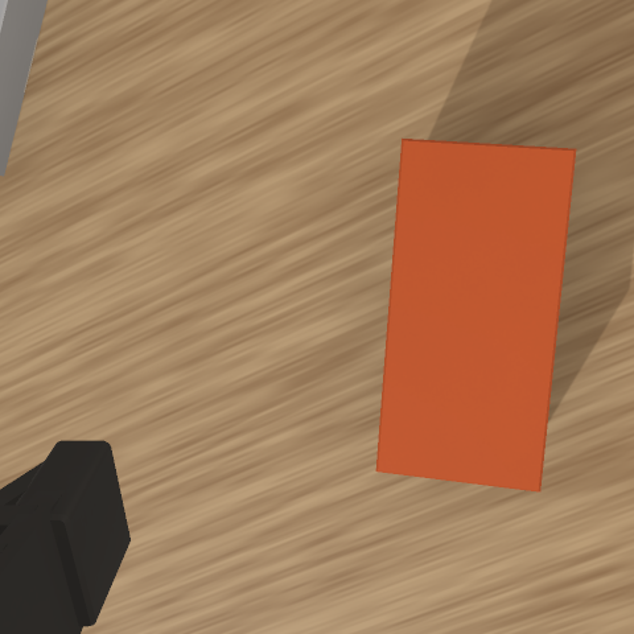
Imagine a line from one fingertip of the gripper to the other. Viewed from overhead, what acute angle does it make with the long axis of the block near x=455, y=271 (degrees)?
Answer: 85
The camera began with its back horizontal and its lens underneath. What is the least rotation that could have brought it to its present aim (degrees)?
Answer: 15
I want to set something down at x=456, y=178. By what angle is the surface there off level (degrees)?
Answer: 0
